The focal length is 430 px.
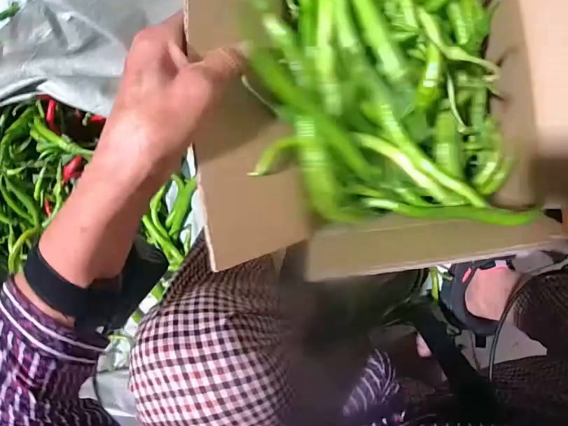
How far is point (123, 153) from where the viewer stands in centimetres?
22.3

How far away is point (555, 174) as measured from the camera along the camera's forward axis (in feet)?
0.920

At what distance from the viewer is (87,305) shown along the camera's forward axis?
243mm

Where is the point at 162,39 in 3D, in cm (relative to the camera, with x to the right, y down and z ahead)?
(-7.4, -10.2, 23.3)

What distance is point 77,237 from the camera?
0.733 ft

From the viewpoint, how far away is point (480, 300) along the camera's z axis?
53.7 cm

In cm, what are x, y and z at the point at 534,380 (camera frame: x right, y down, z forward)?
(24.0, 16.4, 34.3)

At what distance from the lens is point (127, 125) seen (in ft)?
0.729

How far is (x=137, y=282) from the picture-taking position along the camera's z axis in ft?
0.971

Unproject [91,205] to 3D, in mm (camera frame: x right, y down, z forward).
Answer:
(-107, -5, 224)

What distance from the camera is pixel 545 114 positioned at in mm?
282

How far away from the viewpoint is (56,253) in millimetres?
225
